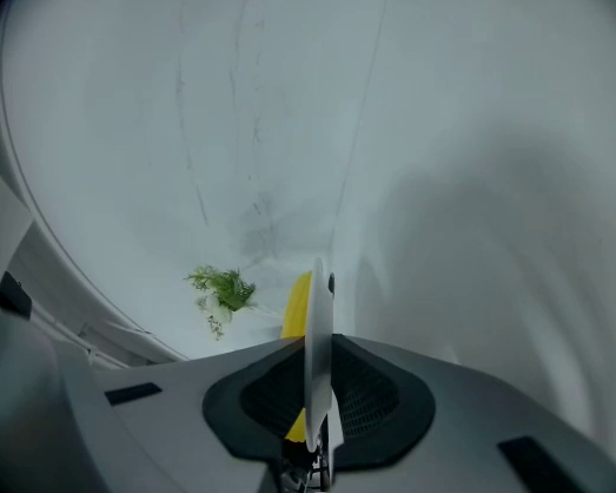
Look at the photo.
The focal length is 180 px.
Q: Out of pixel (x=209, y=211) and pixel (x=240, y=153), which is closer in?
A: Pixel (x=240, y=153).
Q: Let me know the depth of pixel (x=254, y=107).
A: 24.5 cm.
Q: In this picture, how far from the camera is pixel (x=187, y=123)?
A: 25.8 cm.
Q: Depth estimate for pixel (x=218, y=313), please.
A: 34.1 cm.
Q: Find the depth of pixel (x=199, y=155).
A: 30.2 cm.
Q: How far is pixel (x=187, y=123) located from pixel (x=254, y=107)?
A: 13.4 cm.
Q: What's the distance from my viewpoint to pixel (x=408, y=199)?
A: 11.6 cm.
